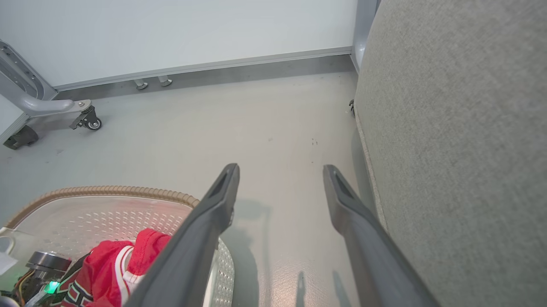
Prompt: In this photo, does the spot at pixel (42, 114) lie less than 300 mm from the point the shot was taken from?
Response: nope

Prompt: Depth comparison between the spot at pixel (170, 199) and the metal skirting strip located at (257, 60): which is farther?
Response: the metal skirting strip located at (257, 60)

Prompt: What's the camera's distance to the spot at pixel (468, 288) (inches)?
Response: 3.8 in

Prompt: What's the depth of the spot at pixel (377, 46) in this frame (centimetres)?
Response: 22.6 cm

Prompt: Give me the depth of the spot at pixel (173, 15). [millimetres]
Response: 470 mm

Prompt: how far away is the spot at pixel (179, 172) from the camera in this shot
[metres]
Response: 0.439 m

